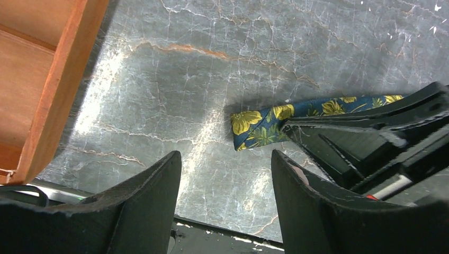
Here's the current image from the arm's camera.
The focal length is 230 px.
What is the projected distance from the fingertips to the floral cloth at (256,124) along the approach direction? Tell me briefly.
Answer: Approx. 5.6 centimetres.
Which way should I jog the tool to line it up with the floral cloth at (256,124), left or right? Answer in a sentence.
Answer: That's right.
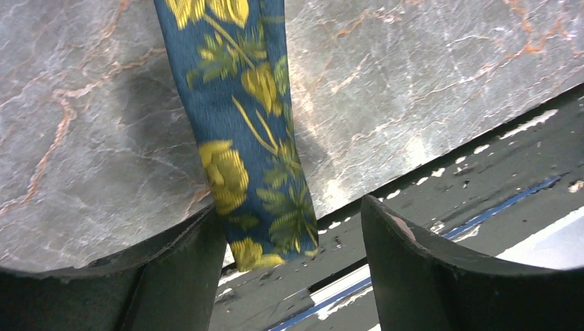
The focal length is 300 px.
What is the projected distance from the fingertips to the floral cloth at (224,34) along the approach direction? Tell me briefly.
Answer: Approx. 2.0 centimetres.
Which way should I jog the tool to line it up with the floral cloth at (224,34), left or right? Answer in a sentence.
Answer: That's left.
